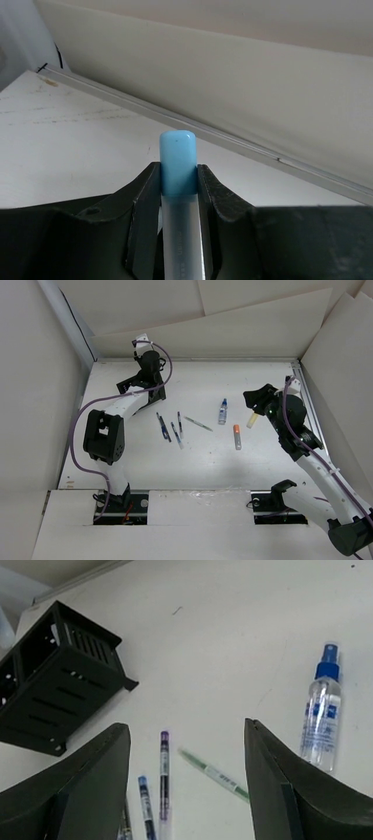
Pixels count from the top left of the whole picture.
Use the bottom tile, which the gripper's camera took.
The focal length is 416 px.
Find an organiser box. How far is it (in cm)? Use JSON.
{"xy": [51, 682], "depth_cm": 54.3}
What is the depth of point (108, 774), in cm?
11.4
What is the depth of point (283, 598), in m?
0.511
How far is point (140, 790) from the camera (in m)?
0.530
